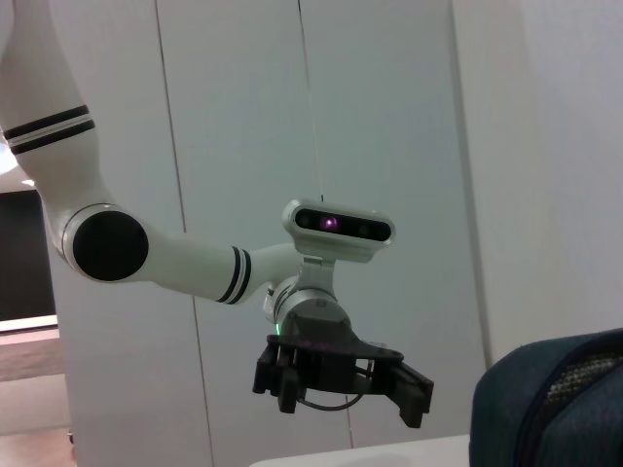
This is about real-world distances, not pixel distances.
how far between point (479, 287) and point (208, 425)
Roughly is fine. Write numbers in words.
Answer: seventy-nine centimetres
Does point (563, 226) appear deeper in the image than point (180, 358)? True or false?
Answer: false
How far are point (310, 187) and point (180, 358) from each other? Roughly is fine. Write numbers in words.
Answer: fifty-seven centimetres
What's the straight distance from point (563, 226) over to point (78, 355)? Roughly is fine. Write numbers in words.
Answer: one hundred twenty-six centimetres
Depth to point (479, 287), please. Roughly is fine. Write numbers in words.
Answer: one hundred forty-eight centimetres
